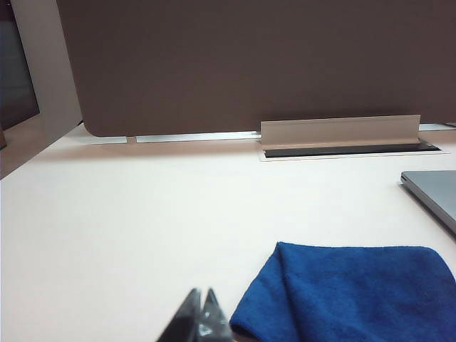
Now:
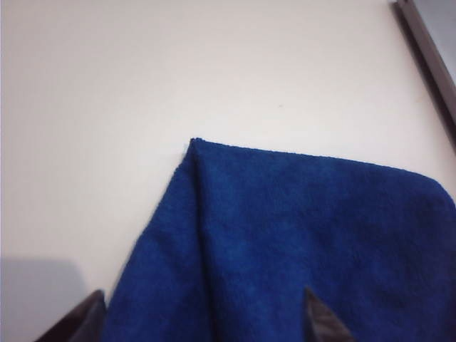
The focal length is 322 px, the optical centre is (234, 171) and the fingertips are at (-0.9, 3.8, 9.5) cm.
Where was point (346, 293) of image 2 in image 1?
[378, 307]
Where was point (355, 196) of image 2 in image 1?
[378, 261]
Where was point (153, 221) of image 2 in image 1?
[258, 274]
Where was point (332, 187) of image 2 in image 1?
[363, 259]
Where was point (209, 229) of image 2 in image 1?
[289, 275]
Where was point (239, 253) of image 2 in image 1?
[306, 286]
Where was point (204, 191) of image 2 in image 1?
[285, 260]
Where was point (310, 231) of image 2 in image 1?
[351, 280]
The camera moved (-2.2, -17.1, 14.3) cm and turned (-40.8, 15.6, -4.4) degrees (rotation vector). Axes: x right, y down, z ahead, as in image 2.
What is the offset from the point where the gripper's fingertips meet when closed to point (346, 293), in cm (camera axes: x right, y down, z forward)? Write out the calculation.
Same point in image 1: (378, 307)
Lens distortion: small
With the camera's turn undone = (378, 307) rotated by (40.8, -15.6, 4.4) degrees = (275, 71)
Shift in y = 71 - 293 = -222 px
Pixels from centre = 71 - 171 = -100 px
Depth = (focal length · move down - pixels from centre · move ahead) / shift = (322 · (-17.1) - (-100) · 14.3) / (-222) = (-5506.2 - (-1430)) / (-222) = -4076.2 / (-222) = 18.4 cm
Right of the camera = (x - centre x) · depth / focal length = (346 - 234) · 18.4 / 322 = 6.4 cm
Down from the camera = (y - centre y) · depth / focal length = (293 - 171) · 18.4 / 322 = 7.0 cm
Offset = (right, down, depth) - fingertips = (6.4, 7.0, 18.4) - (-0.9, 3.8, 9.5) = (7.3, 3.2, 8.9) cm
Between the fingers? no
